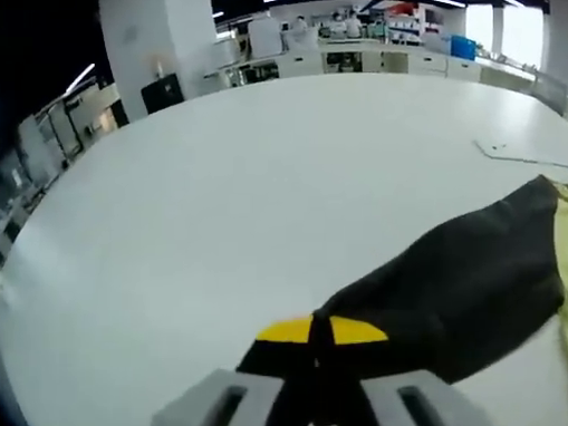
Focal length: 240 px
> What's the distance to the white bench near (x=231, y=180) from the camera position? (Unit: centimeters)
around 32.1cm
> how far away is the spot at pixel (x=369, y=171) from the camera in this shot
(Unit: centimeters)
around 27.1cm
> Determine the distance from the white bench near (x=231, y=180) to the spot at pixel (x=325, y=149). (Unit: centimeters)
around 14.0cm
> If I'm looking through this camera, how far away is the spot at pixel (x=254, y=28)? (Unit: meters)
around 1.637m
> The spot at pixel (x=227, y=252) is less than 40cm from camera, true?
yes
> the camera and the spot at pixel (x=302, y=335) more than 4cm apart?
yes
